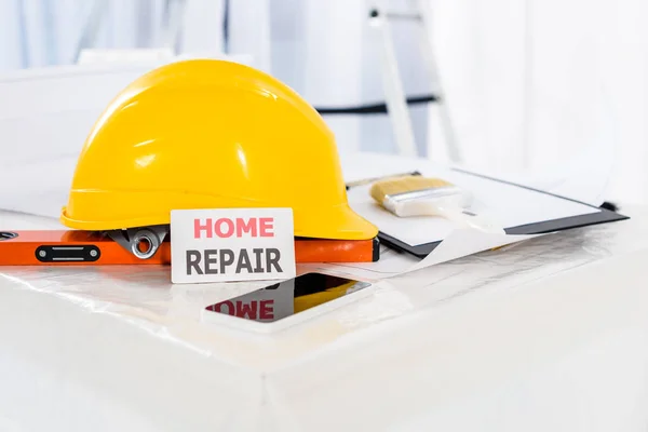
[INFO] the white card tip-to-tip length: 98 mm.
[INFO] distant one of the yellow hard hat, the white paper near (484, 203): The white paper.
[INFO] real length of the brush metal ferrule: 74 mm.
